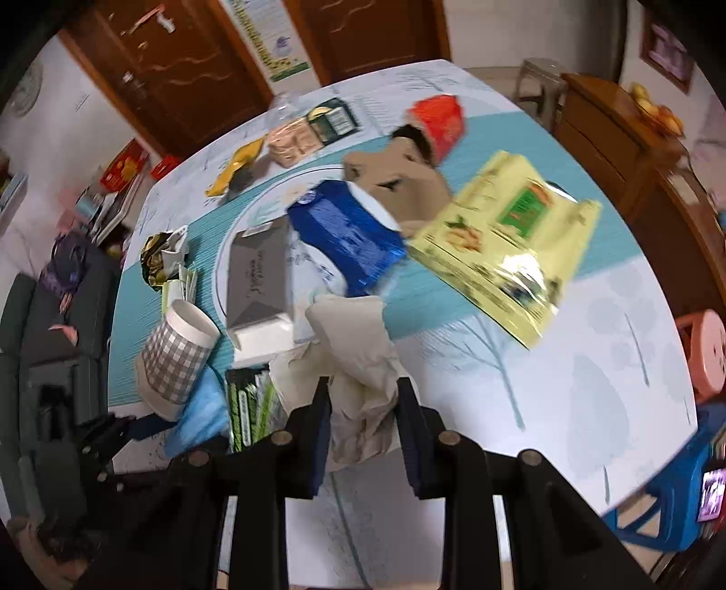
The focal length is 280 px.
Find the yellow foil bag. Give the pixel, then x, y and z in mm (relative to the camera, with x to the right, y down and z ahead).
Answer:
[503, 244], at (98, -47, 174)

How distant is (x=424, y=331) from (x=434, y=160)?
16.0cm

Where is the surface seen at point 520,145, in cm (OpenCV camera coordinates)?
(16.9, -18.0, 22.6)

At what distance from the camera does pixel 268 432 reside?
7.26 inches

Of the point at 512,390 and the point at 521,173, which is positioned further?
the point at 521,173

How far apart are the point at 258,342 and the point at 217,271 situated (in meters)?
0.11

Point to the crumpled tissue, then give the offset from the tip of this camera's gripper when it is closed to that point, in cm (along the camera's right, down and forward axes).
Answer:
[358, 362], offset (-0.4, -1.6, -1.7)

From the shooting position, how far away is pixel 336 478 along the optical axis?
166mm

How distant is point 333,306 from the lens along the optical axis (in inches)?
4.89

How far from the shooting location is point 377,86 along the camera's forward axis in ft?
1.09

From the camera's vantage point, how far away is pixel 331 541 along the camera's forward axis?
0.485 feet

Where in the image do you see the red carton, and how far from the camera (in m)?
[438,120], 0.209 m

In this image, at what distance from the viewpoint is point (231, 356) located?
8.71 inches

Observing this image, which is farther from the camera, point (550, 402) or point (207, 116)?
point (207, 116)

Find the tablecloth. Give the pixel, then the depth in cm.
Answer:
(590, 362), 14.6 cm

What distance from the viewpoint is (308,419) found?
0.290 feet

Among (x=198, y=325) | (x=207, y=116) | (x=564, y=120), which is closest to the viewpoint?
(x=198, y=325)

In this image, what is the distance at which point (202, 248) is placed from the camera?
0.939ft

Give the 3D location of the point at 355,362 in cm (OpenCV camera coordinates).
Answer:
(-0.4, 2.1, 11.2)

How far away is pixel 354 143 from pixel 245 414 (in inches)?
11.86

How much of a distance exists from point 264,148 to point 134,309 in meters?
0.30
